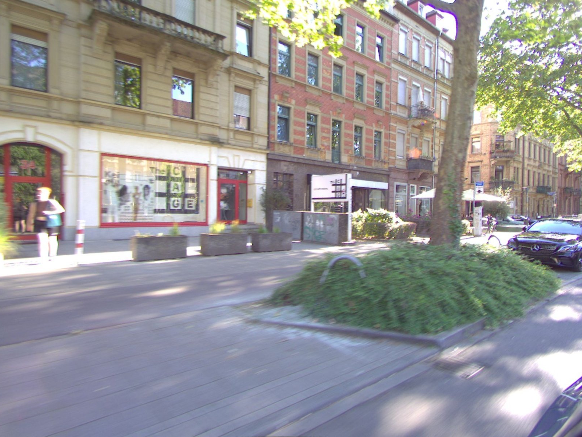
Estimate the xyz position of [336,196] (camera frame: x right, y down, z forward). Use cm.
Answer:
(191, -91, 1522)

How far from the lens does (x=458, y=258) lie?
619 cm

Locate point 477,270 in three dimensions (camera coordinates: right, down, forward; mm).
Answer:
(2811, 755, 5543)

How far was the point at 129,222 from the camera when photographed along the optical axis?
1463 cm

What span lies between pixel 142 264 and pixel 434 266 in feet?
20.9

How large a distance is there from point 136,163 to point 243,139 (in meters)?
5.38

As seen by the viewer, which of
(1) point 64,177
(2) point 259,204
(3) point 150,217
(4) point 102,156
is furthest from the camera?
(2) point 259,204

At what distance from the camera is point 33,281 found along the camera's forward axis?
6.42 metres

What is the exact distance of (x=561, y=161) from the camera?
5794 cm

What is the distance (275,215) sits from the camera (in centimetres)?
1749

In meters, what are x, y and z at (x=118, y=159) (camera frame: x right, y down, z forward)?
(-7.32, -2.42, 15.12)

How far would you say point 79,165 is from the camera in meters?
13.3

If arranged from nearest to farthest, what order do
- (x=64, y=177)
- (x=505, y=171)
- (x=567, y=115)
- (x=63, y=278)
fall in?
1. (x=63, y=278)
2. (x=64, y=177)
3. (x=567, y=115)
4. (x=505, y=171)

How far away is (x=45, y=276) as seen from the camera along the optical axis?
22.4 feet

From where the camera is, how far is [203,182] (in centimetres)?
1737

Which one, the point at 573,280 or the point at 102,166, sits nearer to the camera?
the point at 573,280

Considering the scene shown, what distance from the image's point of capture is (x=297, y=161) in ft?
68.6

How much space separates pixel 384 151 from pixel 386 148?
1.32 ft

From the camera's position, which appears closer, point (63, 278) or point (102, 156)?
point (63, 278)

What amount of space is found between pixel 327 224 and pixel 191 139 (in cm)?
719

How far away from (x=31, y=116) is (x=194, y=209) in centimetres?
737

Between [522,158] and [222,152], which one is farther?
[522,158]

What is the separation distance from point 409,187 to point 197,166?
17.9 meters
